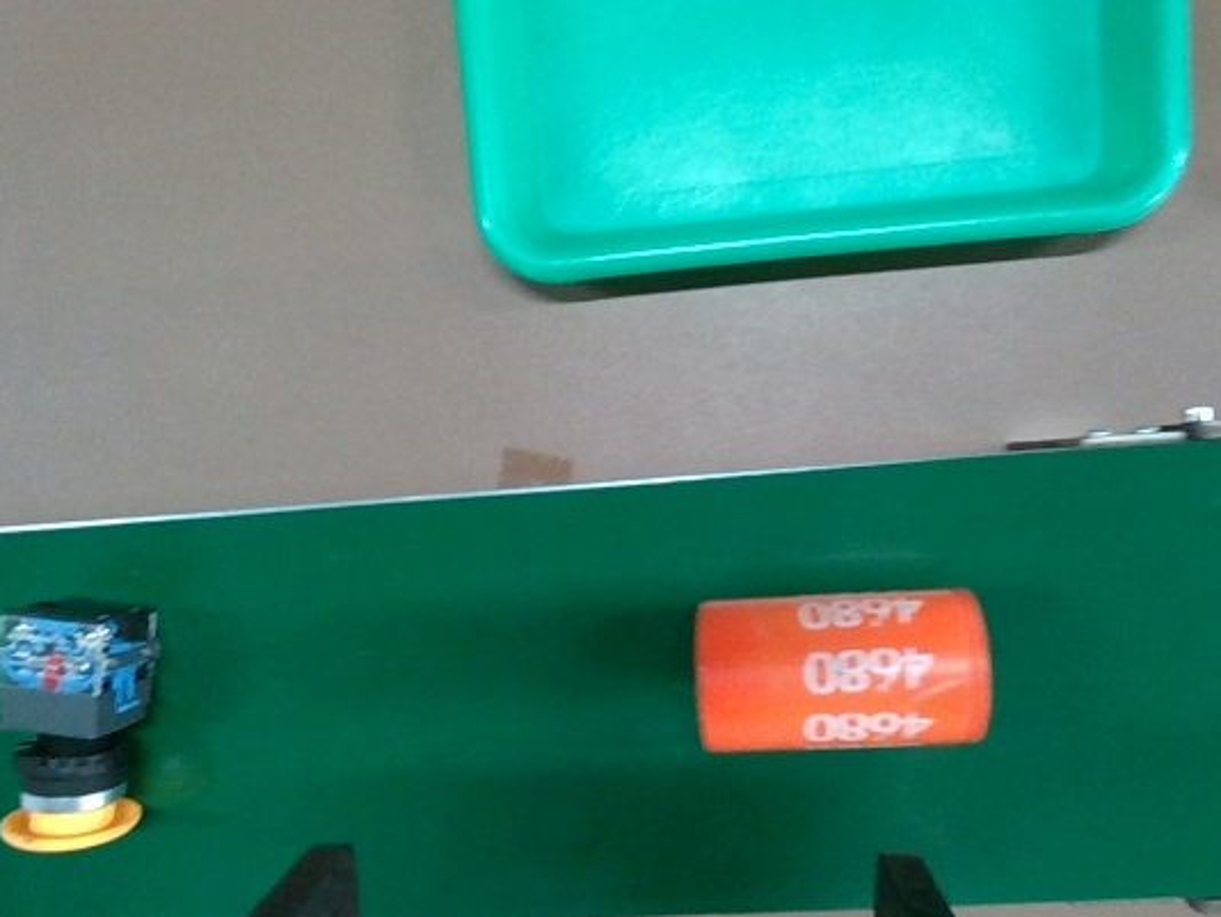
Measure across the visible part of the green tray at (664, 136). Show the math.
Real size ≈ 25.3 cm
Edge pixels: (469, 140), (1187, 140)
Apparent size = 1187 - 469 = 718 px
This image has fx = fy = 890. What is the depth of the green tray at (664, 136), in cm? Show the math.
Distance = focal length · real size / apparent size = 890 · 25.3 / 718 = 31.4 cm
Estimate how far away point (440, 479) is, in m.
0.362
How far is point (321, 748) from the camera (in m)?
0.303
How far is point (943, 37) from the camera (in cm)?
32.5
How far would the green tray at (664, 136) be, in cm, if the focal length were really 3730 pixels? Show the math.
Distance = focal length · real size / apparent size = 3730 · 25.3 / 718 = 131.4 cm
